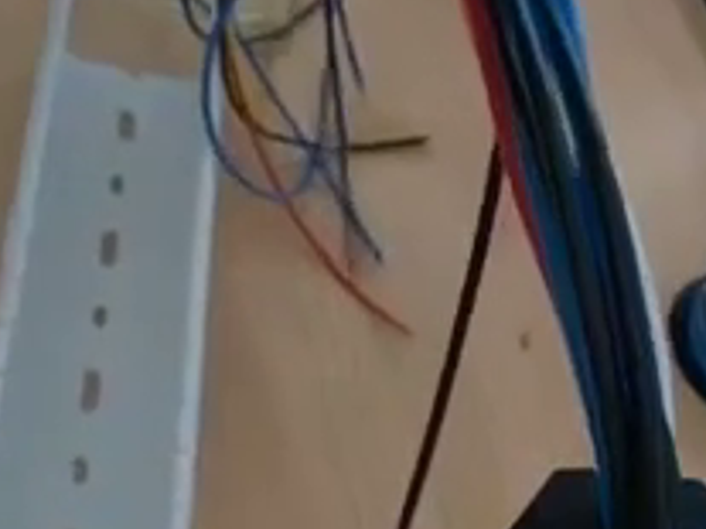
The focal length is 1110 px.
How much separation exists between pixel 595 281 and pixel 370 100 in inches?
14.04

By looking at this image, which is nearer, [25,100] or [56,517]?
[56,517]

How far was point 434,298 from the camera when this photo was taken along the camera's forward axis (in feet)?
1.286

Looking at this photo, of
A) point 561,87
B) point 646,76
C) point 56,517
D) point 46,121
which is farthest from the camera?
point 646,76

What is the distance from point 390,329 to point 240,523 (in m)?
0.088

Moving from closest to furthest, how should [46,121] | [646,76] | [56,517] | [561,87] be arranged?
[561,87], [56,517], [46,121], [646,76]

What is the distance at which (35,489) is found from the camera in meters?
0.322

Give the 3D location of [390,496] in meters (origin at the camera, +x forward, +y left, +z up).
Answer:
(0.345, -0.012, -0.073)

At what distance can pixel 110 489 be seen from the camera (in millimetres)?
327

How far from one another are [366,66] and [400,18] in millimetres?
34

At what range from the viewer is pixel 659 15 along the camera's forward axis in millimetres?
515

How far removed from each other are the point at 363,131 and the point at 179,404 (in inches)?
5.35

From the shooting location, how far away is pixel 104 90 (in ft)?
1.326

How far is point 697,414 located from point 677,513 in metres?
0.326

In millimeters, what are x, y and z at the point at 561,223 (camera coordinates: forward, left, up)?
(87, -17, 3)

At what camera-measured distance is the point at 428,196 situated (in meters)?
0.418

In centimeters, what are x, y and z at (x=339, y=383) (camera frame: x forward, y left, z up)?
(36.4, 0.3, -3.9)

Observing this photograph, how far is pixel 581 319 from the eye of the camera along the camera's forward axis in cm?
8.6

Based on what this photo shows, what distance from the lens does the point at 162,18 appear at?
430mm

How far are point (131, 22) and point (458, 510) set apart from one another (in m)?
0.215

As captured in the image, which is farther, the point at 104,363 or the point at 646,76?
the point at 646,76

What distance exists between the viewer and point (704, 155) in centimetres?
47.2

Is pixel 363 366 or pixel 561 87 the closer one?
pixel 561 87
